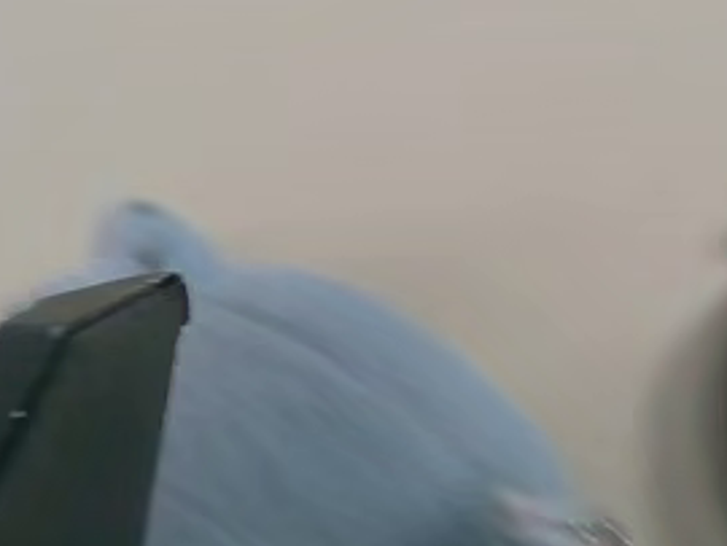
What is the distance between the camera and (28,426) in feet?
0.23

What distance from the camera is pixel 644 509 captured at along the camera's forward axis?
0.20 meters

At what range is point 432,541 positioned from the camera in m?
0.14

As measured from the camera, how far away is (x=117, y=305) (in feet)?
0.29

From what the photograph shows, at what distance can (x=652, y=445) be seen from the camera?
0.703 feet

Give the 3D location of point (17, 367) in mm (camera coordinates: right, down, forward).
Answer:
(-24, 7, 76)

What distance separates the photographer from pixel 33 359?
77 millimetres

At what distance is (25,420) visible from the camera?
7.1 centimetres

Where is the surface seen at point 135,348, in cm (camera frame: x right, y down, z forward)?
(-1.9, 0.6, 9.2)

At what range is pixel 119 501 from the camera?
3.37 inches

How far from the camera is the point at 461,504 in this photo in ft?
0.47

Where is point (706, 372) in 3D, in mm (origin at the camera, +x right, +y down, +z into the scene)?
(75, 22, 228)
